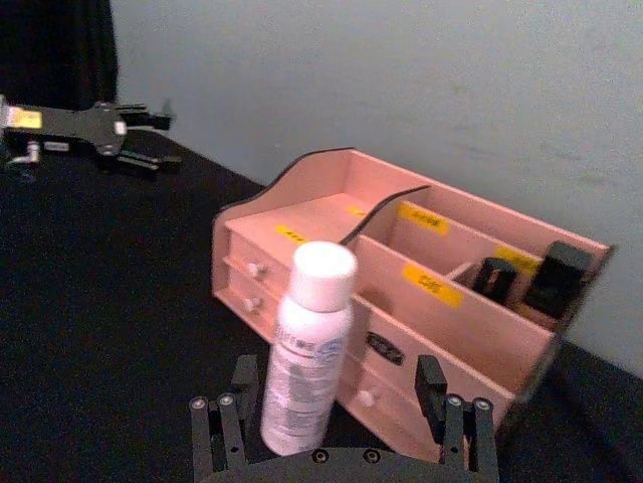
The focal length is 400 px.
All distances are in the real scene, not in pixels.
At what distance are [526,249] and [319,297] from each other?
0.779 feet

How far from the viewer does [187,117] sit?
31.26 inches

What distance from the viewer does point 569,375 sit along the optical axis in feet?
1.217

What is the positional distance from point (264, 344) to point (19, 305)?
219 millimetres

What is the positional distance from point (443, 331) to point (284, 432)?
13.7 cm

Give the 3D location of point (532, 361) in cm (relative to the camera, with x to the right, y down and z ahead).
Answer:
(14.1, 7.9, 25.9)

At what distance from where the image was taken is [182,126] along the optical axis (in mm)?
814

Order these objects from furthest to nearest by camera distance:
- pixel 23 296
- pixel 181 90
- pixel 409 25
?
pixel 181 90, pixel 409 25, pixel 23 296

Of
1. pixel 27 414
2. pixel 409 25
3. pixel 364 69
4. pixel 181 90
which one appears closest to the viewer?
pixel 27 414

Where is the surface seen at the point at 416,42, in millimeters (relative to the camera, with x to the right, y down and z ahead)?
(114, -232, 459)

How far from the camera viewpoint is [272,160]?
2.200ft

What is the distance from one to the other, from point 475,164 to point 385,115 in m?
0.134

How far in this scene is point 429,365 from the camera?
15.2cm

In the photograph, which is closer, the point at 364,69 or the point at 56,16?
the point at 364,69

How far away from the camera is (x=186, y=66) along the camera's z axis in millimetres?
751

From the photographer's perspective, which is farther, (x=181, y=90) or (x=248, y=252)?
(x=181, y=90)

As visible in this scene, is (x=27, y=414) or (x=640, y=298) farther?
(x=640, y=298)

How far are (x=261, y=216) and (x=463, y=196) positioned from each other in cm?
19.6

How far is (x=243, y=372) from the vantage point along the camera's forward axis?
14.7 cm

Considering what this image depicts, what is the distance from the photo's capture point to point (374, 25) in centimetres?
48.7

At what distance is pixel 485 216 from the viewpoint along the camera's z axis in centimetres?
37.0

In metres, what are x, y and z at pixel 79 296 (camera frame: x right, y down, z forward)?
(-0.225, 0.051, 0.369)

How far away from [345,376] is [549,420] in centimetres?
17.3
